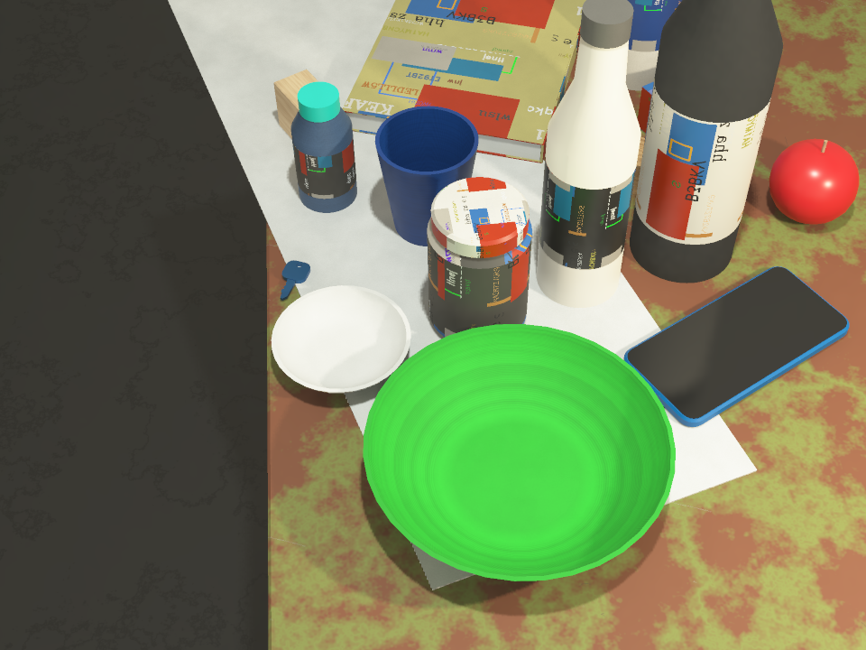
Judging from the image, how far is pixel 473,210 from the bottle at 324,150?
15.6 cm
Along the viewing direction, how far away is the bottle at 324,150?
90.1 cm
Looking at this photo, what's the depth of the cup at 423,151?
92.5 cm
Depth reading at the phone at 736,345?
84.9 cm
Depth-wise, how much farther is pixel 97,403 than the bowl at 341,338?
86.3 cm
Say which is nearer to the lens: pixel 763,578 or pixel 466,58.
pixel 763,578
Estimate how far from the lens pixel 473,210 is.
79.9 cm
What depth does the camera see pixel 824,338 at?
85.2 cm
